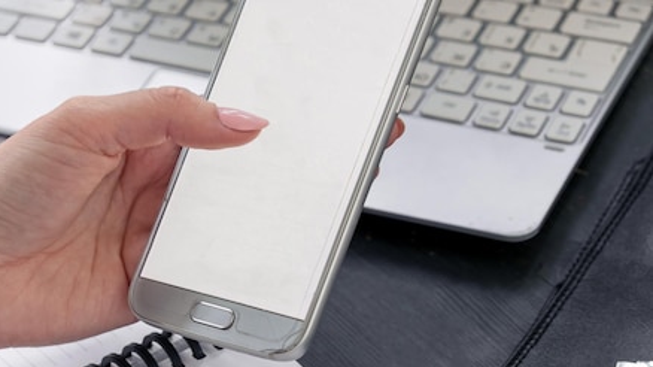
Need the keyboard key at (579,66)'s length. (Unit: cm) Approximately 4 centimeters.
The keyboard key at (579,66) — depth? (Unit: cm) Approximately 73 centimeters.
